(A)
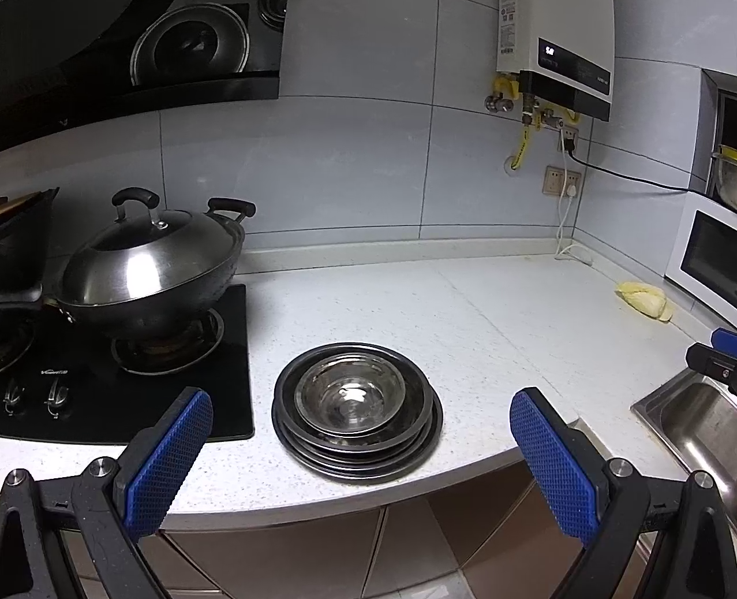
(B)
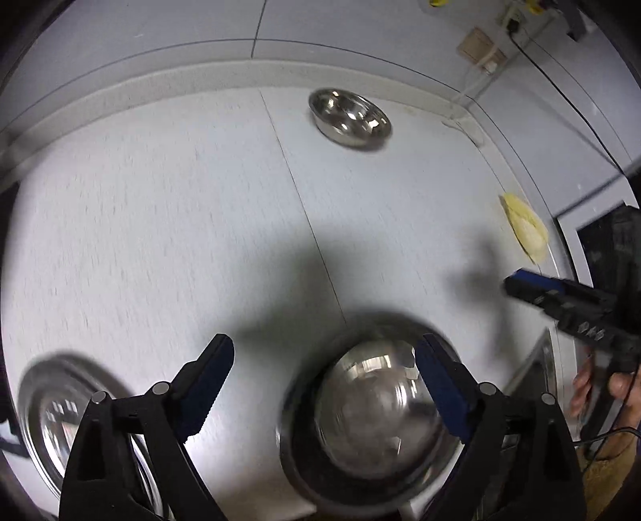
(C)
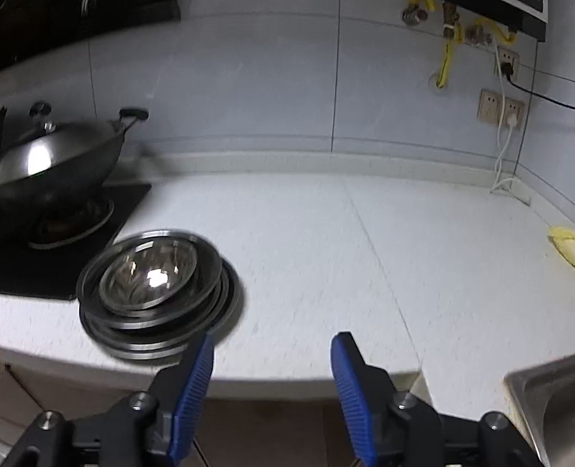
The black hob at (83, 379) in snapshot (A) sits 410 millimetres from the camera.
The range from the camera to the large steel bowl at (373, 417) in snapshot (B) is 206 millimetres.
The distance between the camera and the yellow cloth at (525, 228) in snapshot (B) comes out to 409 millimetres.
